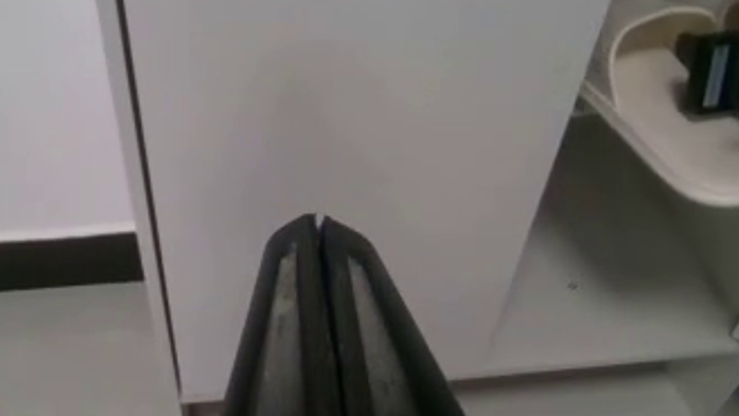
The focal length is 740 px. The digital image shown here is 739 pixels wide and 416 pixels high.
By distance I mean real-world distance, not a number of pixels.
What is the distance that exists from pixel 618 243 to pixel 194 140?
0.444m

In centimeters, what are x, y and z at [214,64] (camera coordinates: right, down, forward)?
(-7.3, -6.6, 33.6)

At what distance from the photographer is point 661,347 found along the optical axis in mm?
610

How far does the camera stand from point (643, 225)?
697 millimetres

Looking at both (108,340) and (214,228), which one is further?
(108,340)

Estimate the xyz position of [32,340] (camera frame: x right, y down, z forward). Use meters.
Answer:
(-0.334, 0.129, 0.672)

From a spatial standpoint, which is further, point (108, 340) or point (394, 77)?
point (108, 340)

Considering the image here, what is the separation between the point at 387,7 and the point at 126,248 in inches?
18.36

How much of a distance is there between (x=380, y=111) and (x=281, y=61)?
6.0 centimetres

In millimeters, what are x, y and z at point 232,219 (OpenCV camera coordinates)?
(-78, 6, 400)

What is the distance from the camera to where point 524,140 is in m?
0.413

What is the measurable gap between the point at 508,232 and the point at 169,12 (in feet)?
0.802

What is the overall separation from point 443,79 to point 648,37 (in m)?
0.157

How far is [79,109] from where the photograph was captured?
2.018ft

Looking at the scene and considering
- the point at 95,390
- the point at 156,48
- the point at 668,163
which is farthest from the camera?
the point at 95,390

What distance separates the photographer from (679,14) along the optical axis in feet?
1.516

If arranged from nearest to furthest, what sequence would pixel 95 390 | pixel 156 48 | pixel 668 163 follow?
pixel 156 48, pixel 668 163, pixel 95 390

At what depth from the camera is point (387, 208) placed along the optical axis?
0.422 meters

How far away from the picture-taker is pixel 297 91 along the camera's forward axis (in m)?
0.357

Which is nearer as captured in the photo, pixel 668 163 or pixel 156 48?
pixel 156 48

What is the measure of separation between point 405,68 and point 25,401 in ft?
1.621

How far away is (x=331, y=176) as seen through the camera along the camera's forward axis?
39.7cm

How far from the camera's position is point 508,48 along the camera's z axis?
14.63 inches
